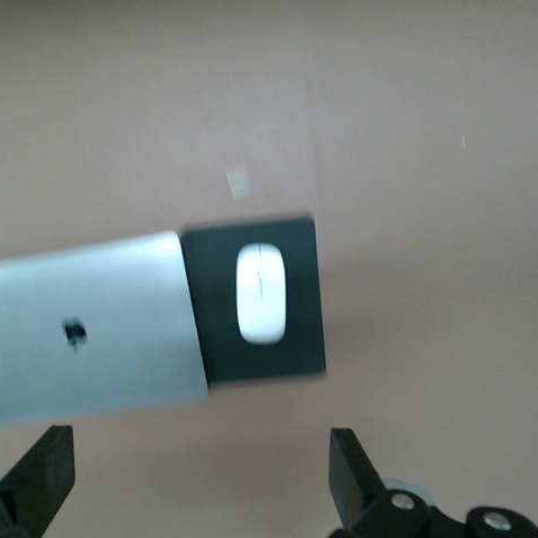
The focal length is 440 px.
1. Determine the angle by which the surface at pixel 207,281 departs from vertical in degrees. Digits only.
89
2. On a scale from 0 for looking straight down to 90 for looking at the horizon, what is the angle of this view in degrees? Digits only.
11
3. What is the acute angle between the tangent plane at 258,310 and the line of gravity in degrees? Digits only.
88
